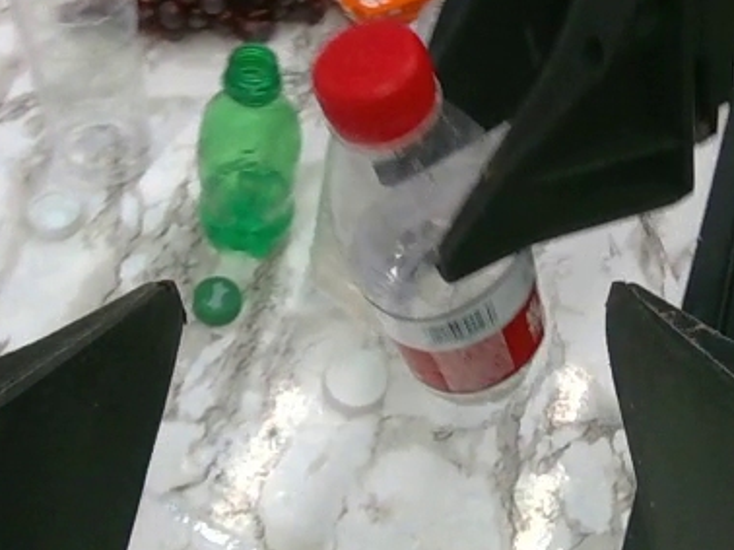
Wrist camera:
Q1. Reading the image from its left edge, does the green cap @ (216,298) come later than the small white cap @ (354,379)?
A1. no

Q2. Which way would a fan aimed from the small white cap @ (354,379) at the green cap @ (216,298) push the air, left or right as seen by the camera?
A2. left

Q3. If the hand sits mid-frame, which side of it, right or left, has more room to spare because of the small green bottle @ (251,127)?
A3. right

